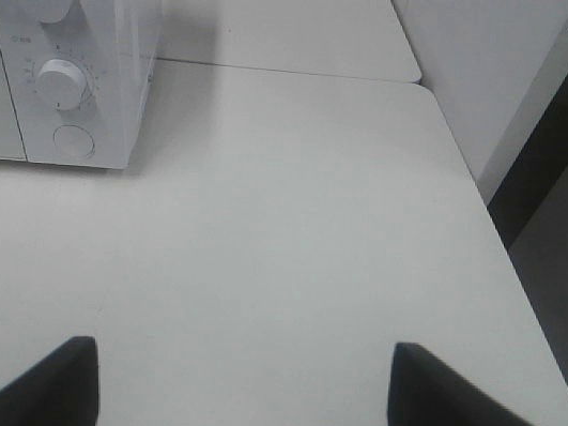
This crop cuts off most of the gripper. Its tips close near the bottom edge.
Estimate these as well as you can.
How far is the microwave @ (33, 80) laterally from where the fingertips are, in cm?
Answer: 17.2 centimeters to the left
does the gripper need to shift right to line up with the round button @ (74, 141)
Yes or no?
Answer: no
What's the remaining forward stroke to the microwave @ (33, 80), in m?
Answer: ~0.363 meters
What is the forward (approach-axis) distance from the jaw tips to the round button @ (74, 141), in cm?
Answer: ~39.2 centimeters
